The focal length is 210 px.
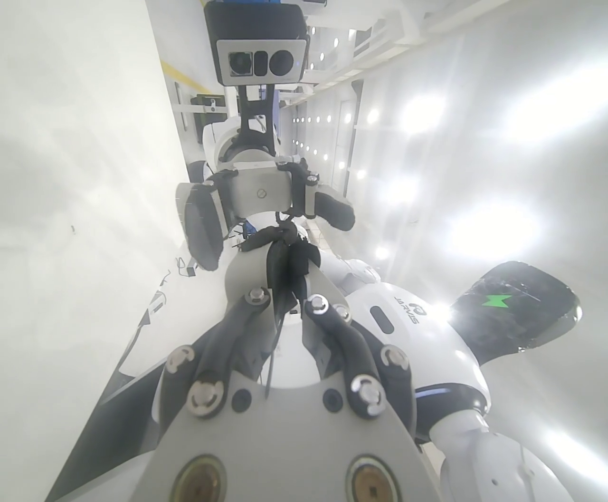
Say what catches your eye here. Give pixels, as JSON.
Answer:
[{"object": "zip tie", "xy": [271, 362]}]

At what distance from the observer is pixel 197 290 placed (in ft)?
8.178

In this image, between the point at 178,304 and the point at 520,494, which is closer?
the point at 520,494

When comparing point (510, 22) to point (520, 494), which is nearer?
point (520, 494)

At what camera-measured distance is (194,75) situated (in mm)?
3009

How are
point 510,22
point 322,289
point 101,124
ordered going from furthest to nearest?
point 510,22, point 101,124, point 322,289

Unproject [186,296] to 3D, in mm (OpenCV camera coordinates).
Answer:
(-1119, 505, 2248)

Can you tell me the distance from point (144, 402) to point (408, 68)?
21.476 ft

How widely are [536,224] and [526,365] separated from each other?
212.8cm

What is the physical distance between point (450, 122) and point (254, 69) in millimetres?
5372

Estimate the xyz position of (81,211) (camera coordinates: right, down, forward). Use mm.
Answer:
(-292, -52, 294)

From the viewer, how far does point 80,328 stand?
0.282 meters

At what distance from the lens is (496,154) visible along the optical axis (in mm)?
3466

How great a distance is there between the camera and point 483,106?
3552mm

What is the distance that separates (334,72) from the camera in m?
5.792

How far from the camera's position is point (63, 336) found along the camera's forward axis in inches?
10.17

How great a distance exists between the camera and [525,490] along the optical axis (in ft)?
0.873

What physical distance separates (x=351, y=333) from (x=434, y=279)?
5503 mm
